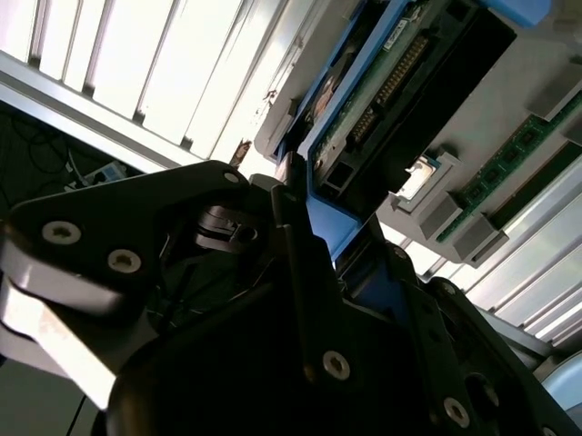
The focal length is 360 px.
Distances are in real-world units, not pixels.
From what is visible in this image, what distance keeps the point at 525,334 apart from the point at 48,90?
47.7 centimetres

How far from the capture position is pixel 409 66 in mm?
110

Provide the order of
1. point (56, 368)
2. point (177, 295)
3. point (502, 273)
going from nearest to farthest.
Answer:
point (56, 368) < point (502, 273) < point (177, 295)

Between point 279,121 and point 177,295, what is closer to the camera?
point 279,121

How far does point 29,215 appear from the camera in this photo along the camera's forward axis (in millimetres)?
68

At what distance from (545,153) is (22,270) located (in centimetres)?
30.6

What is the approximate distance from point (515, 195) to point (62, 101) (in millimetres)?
351

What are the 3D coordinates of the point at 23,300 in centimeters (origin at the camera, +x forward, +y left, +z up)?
(6.6, 4.9, -1.6)

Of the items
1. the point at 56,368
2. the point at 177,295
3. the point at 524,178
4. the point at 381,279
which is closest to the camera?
the point at 56,368

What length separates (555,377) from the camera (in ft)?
1.116

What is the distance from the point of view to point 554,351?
14.40 inches

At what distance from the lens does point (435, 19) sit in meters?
0.105

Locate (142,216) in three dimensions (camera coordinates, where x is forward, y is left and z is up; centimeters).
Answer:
(8.2, 3.4, 0.0)

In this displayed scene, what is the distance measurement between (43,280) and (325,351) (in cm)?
5.3

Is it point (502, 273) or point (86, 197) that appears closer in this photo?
point (86, 197)

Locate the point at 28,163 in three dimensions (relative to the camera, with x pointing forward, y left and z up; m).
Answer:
(1.211, 0.889, 0.178)

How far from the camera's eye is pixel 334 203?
0.410ft

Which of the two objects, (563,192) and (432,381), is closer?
(432,381)

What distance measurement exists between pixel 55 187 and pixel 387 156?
4.662ft

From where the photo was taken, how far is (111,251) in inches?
2.77

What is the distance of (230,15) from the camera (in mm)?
234

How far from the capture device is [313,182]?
0.433 ft

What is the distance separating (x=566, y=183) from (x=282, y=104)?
0.229 meters
